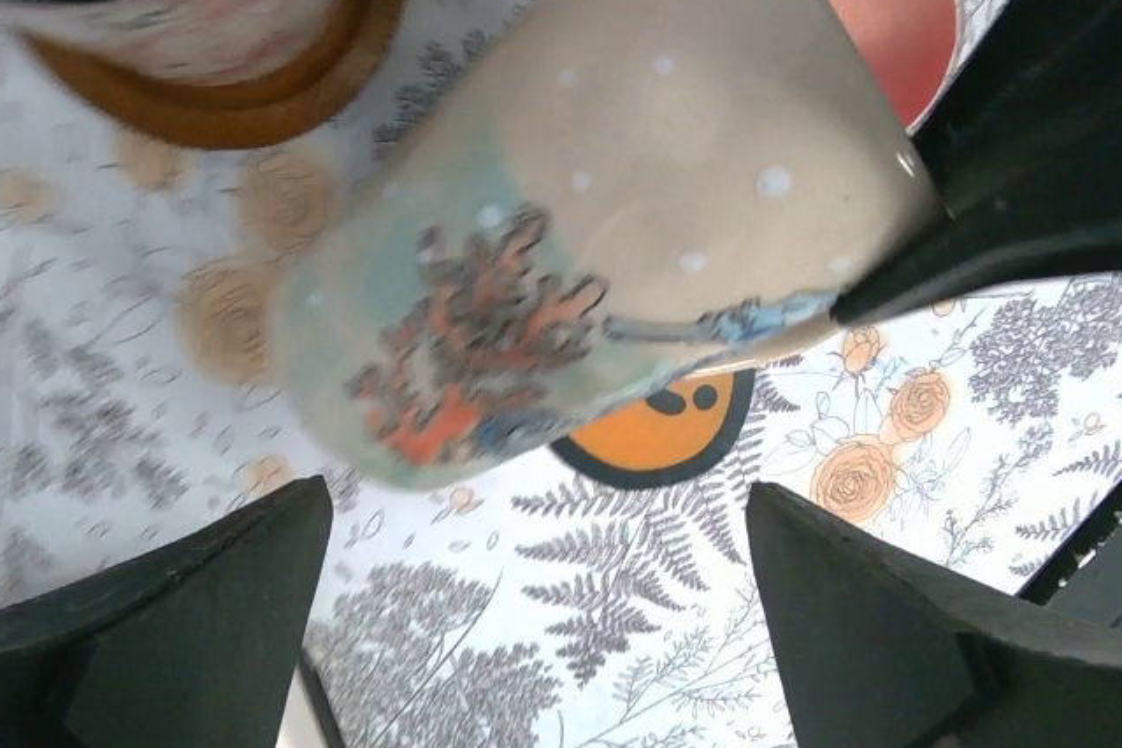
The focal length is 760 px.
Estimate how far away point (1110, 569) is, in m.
0.35
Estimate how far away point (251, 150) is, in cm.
21.9
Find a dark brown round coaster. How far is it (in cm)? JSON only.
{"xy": [250, 115], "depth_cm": 21.0}
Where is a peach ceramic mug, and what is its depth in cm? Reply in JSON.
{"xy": [659, 178], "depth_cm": 12.6}
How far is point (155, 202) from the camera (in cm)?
22.1
